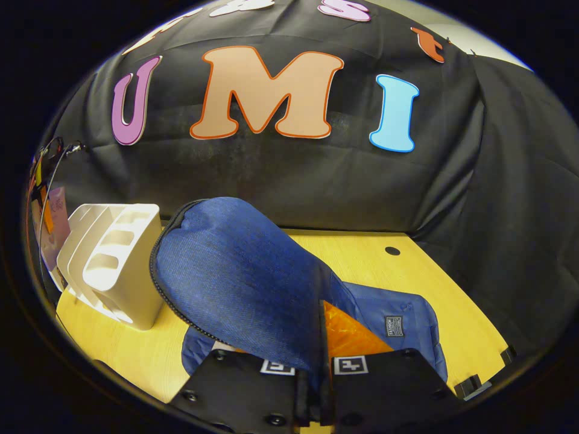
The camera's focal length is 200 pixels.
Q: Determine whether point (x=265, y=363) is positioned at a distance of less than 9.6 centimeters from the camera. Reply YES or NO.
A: YES
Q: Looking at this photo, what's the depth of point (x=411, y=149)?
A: approx. 47.1 centimeters
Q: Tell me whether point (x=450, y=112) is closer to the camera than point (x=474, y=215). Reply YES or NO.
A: YES
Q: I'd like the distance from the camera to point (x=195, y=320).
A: approx. 6.6 centimeters
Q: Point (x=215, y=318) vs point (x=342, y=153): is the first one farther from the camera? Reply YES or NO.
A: NO
